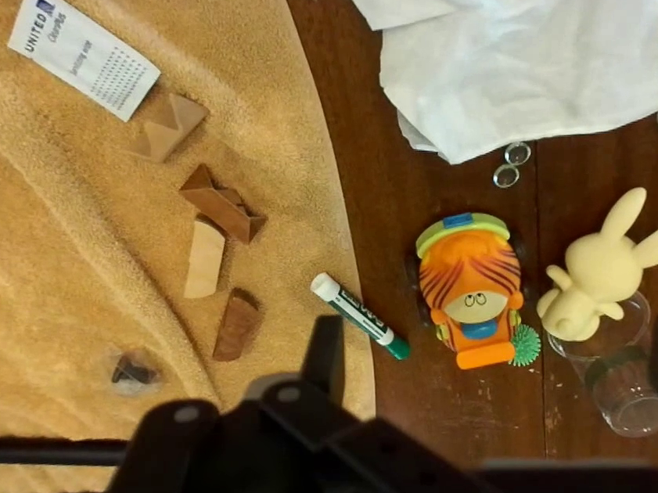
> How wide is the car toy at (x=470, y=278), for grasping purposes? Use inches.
The physical width of the car toy at (x=470, y=278) comes out to 2.9 in.
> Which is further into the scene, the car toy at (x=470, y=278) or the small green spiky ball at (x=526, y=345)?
Checking the car toy at (x=470, y=278) against the small green spiky ball at (x=526, y=345), the farther from the camera turns out to be the small green spiky ball.
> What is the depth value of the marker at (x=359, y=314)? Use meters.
Along the camera's viewing axis, the marker at (x=359, y=314) is 0.488 m out.
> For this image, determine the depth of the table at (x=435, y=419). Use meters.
The range from the camera to the table at (x=435, y=419) is 0.597 m.
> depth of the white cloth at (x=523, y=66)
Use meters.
From the lens, the white cloth at (x=523, y=66) is about 0.379 m away.
